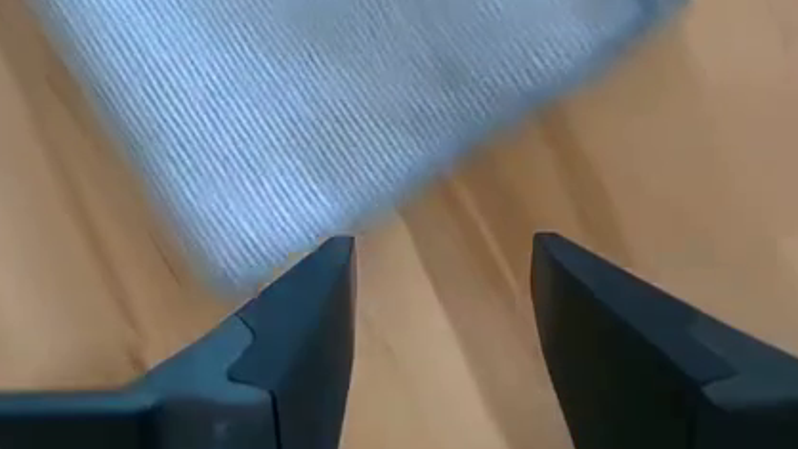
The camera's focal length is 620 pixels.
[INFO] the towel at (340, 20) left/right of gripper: left
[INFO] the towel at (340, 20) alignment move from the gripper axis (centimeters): left: 2.5 and up: 3.1
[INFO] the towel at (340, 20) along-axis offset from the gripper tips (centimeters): 7.9
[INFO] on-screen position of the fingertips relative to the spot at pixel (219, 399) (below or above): above
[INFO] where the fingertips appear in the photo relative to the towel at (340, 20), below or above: below
